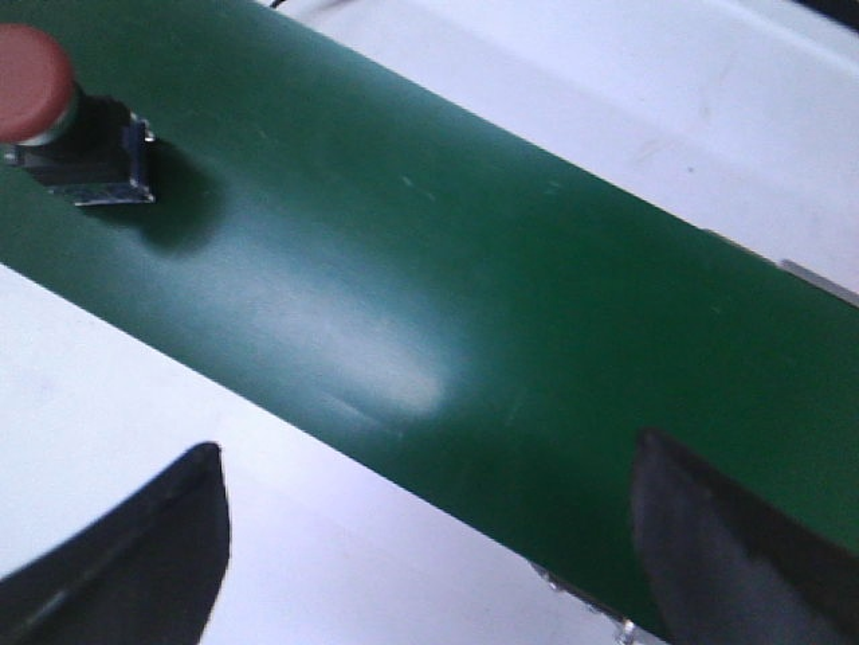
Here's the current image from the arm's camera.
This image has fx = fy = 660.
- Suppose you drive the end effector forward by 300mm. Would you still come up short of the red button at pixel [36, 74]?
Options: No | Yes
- No
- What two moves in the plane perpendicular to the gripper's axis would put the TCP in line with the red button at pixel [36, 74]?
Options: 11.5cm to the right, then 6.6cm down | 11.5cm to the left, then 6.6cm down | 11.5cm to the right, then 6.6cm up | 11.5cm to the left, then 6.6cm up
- 11.5cm to the left, then 6.6cm up
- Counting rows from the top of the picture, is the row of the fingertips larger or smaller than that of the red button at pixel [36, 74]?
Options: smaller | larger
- larger
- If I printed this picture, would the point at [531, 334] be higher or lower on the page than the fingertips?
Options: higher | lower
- higher
